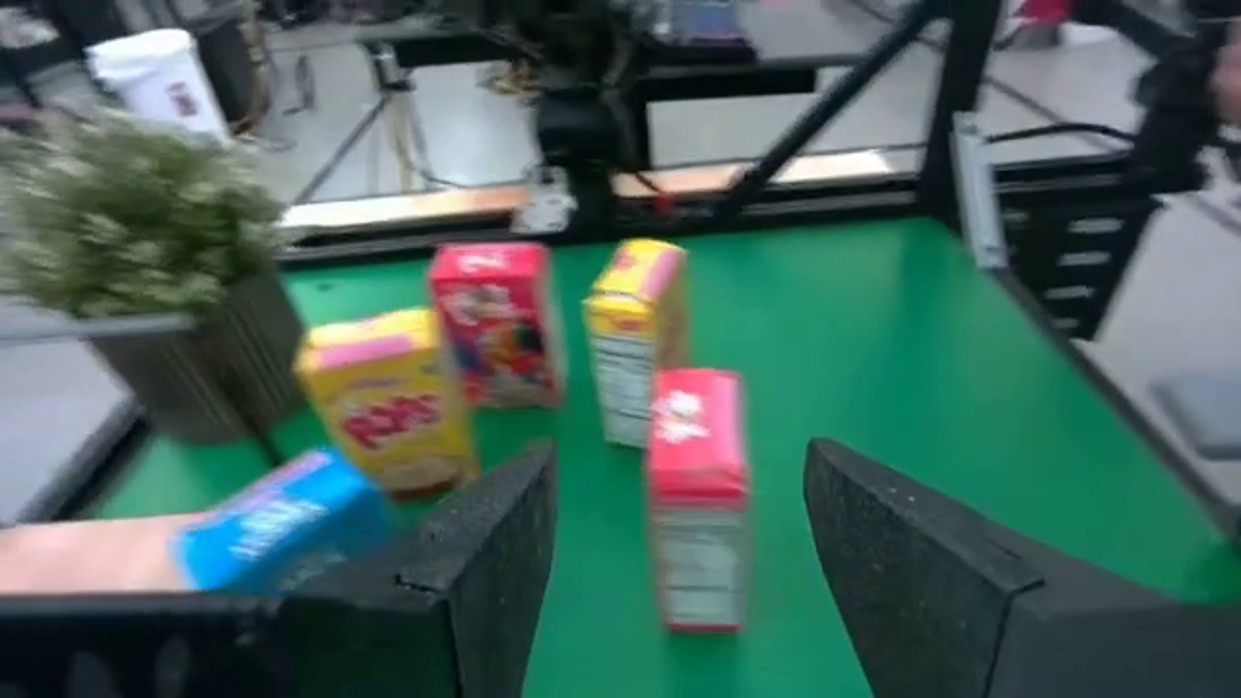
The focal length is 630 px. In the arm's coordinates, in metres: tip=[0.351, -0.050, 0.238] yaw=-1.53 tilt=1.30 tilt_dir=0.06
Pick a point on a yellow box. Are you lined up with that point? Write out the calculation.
Yellow box: pixel (373, 367)
Where the gripper would land, going straight down: below the picture
Gap right in the picture ~ -0.160 m
Gap up in the picture ~ 0.202 m
Picture right, in the arm's axes = (cos(yaw), sin(yaw)) = (cos(-1.53), sin(-1.53)) = (0.041, -0.999)
Picture up, in the arm's axes = (-sin(yaw), cos(yaw)) = (0.999, 0.041)
Move = gap right * picture right + gap up * picture up = -0.160 * (0.041, -0.999) + 0.202 * (0.999, 0.041) = (0.195, 0.168) m
New position = tip + move = (0.351, -0.050) + (0.195, 0.168) = (0.546, 0.118) m
Distance to move = sqrt(0.195**2 + 0.168**2) = 0.257 m
Lined up (within 0.02 m)? 0.257 >= 0.02, so no
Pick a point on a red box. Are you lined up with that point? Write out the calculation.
Red box: pixel (695, 448)
Where the gripper would land, going straight down: below the picture
Gap right in the picture ~ 0.012 m
Gap up in the picture ~ 0.117 m
Picture right, in the arm's axes = (cos(yaw), sin(yaw)) = (cos(-1.53), sin(-1.53)) = (0.041, -0.999)
Picture up, in the arm's axes = (-sin(yaw), cos(yaw)) = (0.999, 0.041)
Move = gap right * picture right + gap up * picture up = 0.012 * (0.041, -0.999) + 0.117 * (0.999, 0.041) = (0.117, -0.007) m
New position = tip + move = (0.351, -0.050) + (0.117, -0.007) = (0.468, -0.057) m
Distance to move = sqrt(0.117**2 + (-0.007)**2) = 0.117 m
Lined up (within 0.02 m)? 0.117 >= 0.02, so no
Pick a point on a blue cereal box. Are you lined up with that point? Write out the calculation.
Blue cereal box: pixel (307, 516)
Where the gripper would land, going straight down: below the picture
Gap right in the picture ~ -0.150 m
Gap up in the picture ~ 0.093 m
Picture right, in the arm's axes = (cos(yaw), sin(yaw)) = (cos(-1.53), sin(-1.53)) = (0.041, -0.999)
Picture up, in the arm's axes = (-sin(yaw), cos(yaw)) = (0.999, 0.041)
Move = gap right * picture right + gap up * picture up = -0.150 * (0.041, -0.999) + 0.093 * (0.999, 0.041) = (0.087, 0.154) m
New position = tip + move = (0.351, -0.050) + (0.087, 0.154) = (0.438, 0.104) m
Distance to move = sqrt(0.087**2 + 0.154**2) = 0.177 m
Lined up (within 0.02 m)? 0.177 >= 0.02, so no
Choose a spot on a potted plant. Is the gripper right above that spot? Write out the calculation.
Potted plant: pixel (140, 245)
Where the gripper would land, going straight down: below the picture
Gap right in the picture ~ -0.312 m
Gap up in the picture ~ 0.270 m
Picture right, in the arm's axes = (cos(yaw), sin(yaw)) = (cos(-1.53), sin(-1.53)) = (0.041, -0.999)
Picture up, in the arm's axes = (-sin(yaw), cos(yaw)) = (0.999, 0.041)
Move = gap right * picture right + gap up * picture up = -0.312 * (0.041, -0.999) + 0.270 * (0.999, 0.041) = (0.257, 0.323) m
New position = tip + move = (0.351, -0.050) + (0.257, 0.323) = (0.608, 0.273) m
Distance to move = sqrt(0.257**2 + 0.323**2) = 0.413 m
Lined up (within 0.02 m)? 0.413 >= 0.02, so no
